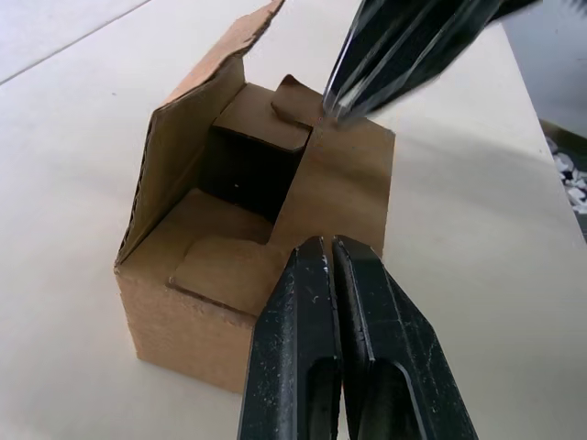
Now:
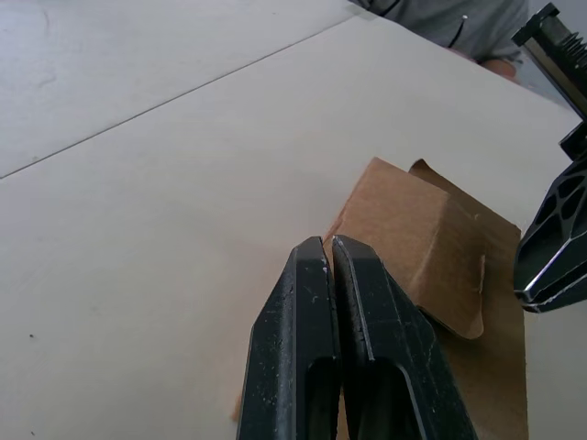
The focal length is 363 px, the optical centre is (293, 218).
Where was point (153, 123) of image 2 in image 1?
[29, 92]
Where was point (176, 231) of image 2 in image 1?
[67, 199]
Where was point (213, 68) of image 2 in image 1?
[93, 23]
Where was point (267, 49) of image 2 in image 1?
out of view
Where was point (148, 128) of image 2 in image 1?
[23, 98]
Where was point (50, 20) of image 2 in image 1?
out of view
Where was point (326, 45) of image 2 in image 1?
out of view
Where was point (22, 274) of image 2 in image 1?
out of view
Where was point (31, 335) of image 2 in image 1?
out of view
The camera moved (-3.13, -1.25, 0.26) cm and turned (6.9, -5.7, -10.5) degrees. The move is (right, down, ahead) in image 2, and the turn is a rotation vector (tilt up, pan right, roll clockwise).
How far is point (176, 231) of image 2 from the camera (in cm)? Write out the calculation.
Same point in image 1: (67, 199)
Lens distortion: small
Corrected for the turn = (67, 199) rotated by (-6.9, 5.7, 10.5) degrees = (118, 207)
Parallax in x = 118 - 176 = -58 px
Pixels from centre = 118 - 293 = -175 px
Depth = (focal length * move right - pixels from centre * move ahead) / parallax = (363 * (-3.13) - (-175) * 0.26) / (-58) = (-1136.19 - (-45.5)) / (-58) = -1090.69 / (-58) = 18.8 cm
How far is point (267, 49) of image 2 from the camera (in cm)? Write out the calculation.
Same point in image 1: out of view, so can't triangulate
Depth: about 35.7 cm
